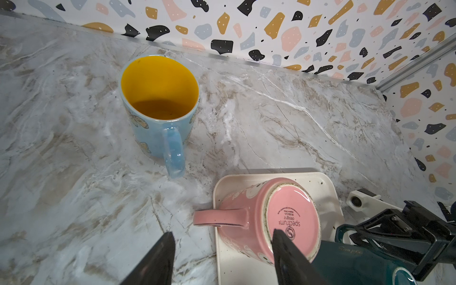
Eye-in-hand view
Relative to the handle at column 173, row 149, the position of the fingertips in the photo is lower.
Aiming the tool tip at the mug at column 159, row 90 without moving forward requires 9 cm left and 6 cm up.
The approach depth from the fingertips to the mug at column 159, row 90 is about 18 cm.
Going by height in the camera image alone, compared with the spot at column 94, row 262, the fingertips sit higher.
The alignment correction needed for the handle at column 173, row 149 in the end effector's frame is 5 cm left and 1 cm up.
